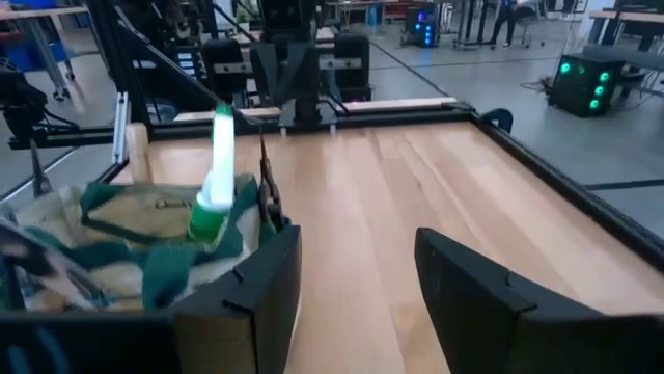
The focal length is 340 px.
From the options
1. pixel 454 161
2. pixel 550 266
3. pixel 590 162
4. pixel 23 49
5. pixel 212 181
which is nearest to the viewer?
pixel 212 181

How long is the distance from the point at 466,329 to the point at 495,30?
229.53 inches

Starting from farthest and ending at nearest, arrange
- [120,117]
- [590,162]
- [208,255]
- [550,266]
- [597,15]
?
[597,15]
[590,162]
[120,117]
[550,266]
[208,255]

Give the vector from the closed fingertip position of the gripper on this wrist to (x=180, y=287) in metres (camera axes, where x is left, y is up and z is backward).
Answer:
(0.089, -0.035, -0.066)

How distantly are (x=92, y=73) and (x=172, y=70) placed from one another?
16.121ft

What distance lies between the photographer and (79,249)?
0.634 feet

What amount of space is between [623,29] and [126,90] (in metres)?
4.18

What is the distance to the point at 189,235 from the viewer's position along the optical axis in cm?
24.2

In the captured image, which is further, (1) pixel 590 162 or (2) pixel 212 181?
(1) pixel 590 162

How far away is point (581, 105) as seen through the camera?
9.715ft

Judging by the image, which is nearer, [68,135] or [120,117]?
[120,117]

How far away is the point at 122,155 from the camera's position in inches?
25.35

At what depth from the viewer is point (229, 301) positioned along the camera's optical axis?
0.199ft

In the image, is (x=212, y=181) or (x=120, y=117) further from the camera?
(x=120, y=117)

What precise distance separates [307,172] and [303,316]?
290 mm

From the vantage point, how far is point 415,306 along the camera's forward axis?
32.6 cm

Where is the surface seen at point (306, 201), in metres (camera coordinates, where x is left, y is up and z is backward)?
(0.035, -0.023, -0.496)

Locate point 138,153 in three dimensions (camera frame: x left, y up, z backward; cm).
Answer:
(16.7, 2.8, -29.1)

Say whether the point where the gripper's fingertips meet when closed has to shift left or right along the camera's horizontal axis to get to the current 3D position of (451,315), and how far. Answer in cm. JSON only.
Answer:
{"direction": "right", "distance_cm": 1.9}

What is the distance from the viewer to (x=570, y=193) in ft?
1.53

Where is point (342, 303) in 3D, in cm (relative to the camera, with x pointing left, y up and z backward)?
(-1.2, -11.7, -33.3)

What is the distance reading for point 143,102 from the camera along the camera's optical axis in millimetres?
699

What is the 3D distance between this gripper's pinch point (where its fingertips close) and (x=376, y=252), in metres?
0.29

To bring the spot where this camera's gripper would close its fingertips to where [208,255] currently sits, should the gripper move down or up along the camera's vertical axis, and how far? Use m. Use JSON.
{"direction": "down", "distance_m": 0.021}

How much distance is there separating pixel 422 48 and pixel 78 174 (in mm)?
5592

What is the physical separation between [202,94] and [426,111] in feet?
1.59

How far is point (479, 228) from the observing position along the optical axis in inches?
16.76
